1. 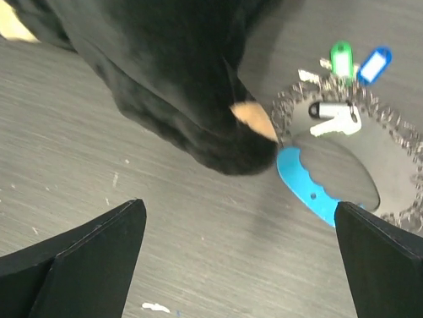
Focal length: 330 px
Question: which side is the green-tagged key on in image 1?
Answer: right

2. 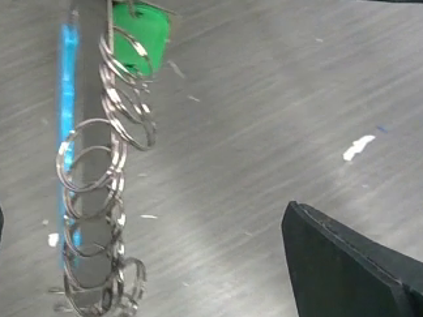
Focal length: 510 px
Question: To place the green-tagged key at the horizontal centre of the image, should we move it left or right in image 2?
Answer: right

